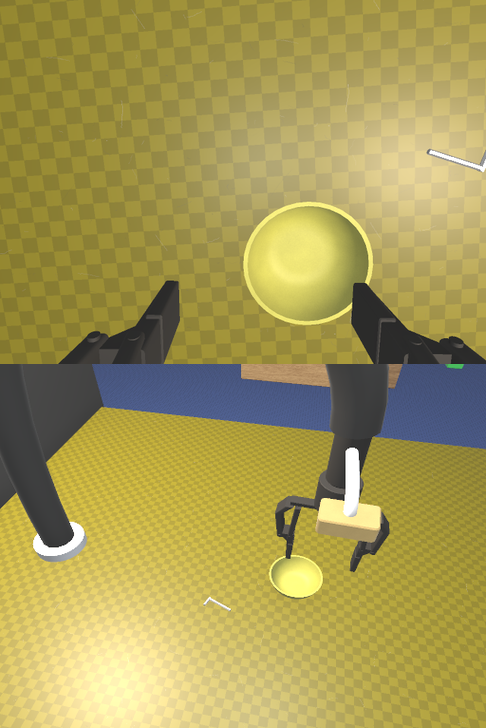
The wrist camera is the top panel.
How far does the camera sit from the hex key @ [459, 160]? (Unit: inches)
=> around 8.8 inches
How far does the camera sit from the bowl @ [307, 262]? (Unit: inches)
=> around 9.3 inches
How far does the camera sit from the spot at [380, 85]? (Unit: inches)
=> around 8.7 inches
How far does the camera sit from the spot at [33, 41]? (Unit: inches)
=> around 8.8 inches
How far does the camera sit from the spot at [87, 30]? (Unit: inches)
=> around 8.7 inches
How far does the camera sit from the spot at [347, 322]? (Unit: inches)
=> around 9.7 inches
